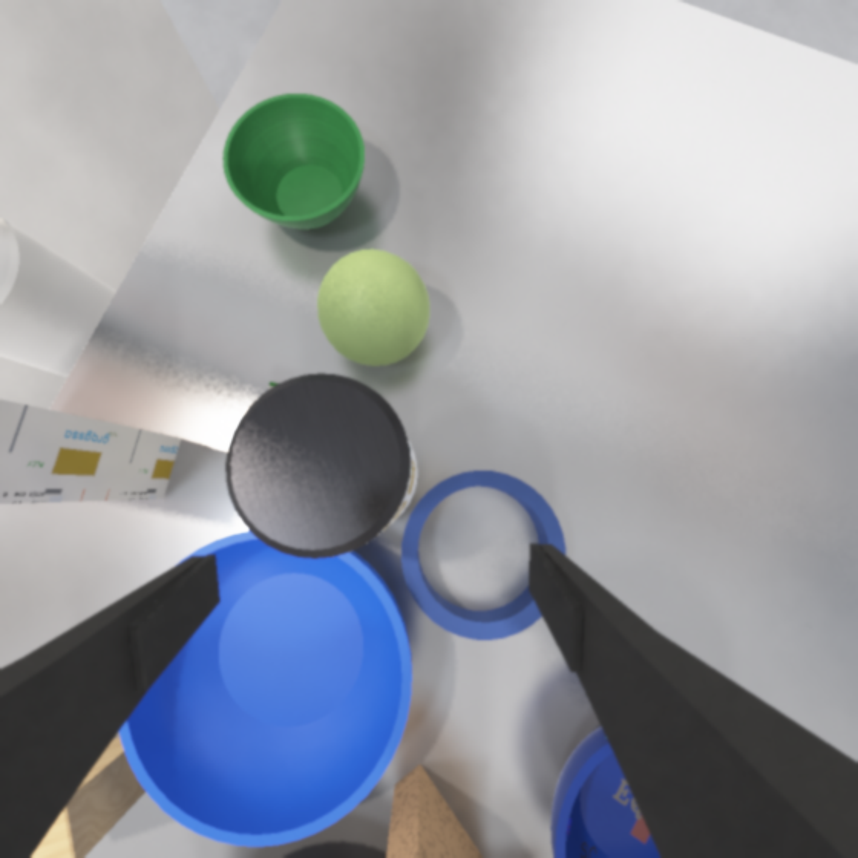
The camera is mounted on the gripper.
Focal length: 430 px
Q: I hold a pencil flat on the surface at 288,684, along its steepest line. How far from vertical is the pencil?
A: 90 deg.
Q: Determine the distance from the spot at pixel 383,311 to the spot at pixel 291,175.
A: 0.157 m.
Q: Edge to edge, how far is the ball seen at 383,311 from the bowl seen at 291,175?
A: 0.033 m.
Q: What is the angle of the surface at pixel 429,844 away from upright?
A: 0 deg.
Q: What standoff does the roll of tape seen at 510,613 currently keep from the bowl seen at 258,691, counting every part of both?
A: 0.010 m.
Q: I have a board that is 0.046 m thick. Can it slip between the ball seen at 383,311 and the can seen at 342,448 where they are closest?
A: No.
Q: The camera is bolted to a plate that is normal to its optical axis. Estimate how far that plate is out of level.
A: 8 deg.
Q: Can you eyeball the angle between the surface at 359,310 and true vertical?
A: 65 deg.
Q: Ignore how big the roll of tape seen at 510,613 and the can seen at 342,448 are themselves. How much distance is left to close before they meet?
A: 0.004 m.
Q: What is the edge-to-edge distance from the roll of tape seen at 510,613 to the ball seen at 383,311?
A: 0.076 m.
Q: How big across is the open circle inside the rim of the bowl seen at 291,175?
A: 0.082 m.
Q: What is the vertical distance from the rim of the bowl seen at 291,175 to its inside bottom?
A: 0.035 m.
